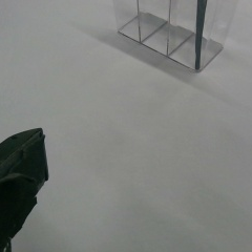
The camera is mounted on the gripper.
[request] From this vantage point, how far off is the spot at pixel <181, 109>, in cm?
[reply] About 22.4 cm.
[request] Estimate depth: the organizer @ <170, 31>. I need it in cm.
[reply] About 23.2 cm.
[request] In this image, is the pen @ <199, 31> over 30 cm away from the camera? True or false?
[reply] False.
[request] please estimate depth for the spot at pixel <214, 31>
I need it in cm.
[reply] About 21.3 cm.
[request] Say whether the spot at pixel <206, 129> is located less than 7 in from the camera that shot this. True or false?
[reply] False.
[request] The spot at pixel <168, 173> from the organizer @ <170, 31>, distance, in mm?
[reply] About 144 mm.
